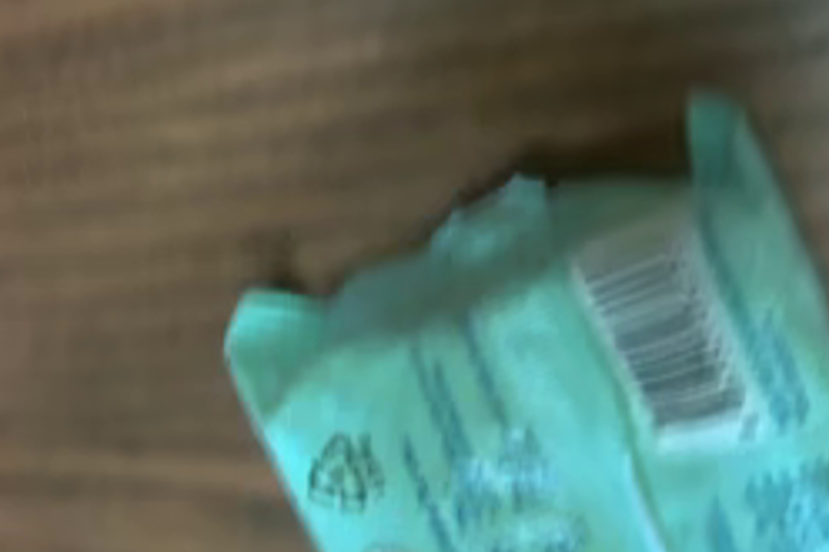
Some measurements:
Would tapping the black barcode @ 643,282 from the left move it closer to the middle of the image?
Options: yes | no
=> no
If this photo were flipped upside down, would the green packet @ 600,369 appear below the black barcode @ 643,282?
Options: no | yes
=> no
If paint floods the photo upward from the bottom, does the black barcode @ 643,282 stay clear of it longer than the green packet @ 600,369?
Options: yes | no
=> yes
